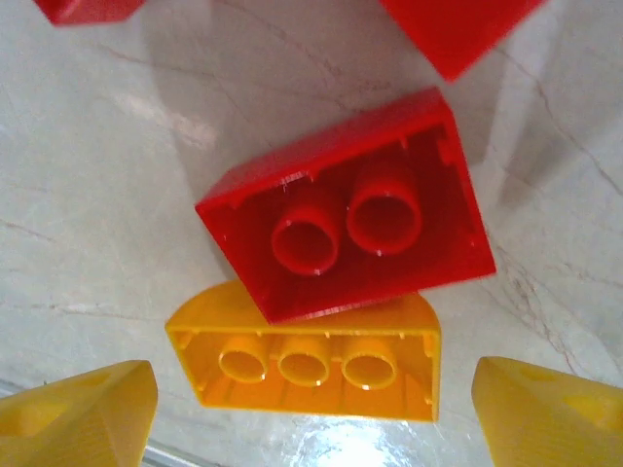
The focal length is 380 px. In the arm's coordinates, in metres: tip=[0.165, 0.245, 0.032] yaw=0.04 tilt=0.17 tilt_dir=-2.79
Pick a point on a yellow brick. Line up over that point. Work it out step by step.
Yellow brick: at (311, 365)
Spot straight below the gripper: (314, 373)
Offset right in the picture ≈ 0.000 m
Offset up in the picture ≈ 0.001 m
Picture right, in the arm's axes = (cos(yaw), sin(yaw)) = (cos(0.04), sin(0.04)) = (0.999, 0.040)
Picture up, in the arm's axes = (-sin(yaw), cos(yaw)) = (-0.040, 0.999)
Move = offset right × picture right + offset up × picture up = 0.000 × (0.999, 0.040) + 0.001 × (-0.040, 0.999) = (0.000, 0.001) m
New position = tip + move = (0.165, 0.245) + (0.000, 0.001) = (0.165, 0.246) m
Distance to move = √(0.000² + 0.001²) = 0.001 m
Lined up already (within 0.02 m)? 0.001 < 0.02, so yes
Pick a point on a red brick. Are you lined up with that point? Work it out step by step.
Red brick: at (350, 209)
Spot straight below the gripper: (314, 373)
Offset right in the picture ≈ 0.008 m
Offset up in the picture ≈ 0.046 m
Picture right, in the arm's axes = (cos(yaw), sin(yaw)) = (cos(0.04), sin(0.04)) = (0.999, 0.040)
Picture up, in the arm's axes = (-sin(yaw), cos(yaw)) = (-0.040, 0.999)
Move = offset right × picture right + offset up × picture up = 0.008 × (0.999, 0.040) + 0.046 × (-0.040, 0.999) = (0.006, 0.046) m
New position = tip + move = (0.165, 0.245) + (0.006, 0.046) = (0.171, 0.291) m
Distance to move = √(0.006² + 0.046²) = 0.046 m
Lined up (within 0.02 m)? 0.046 ≥ 0.02, so no
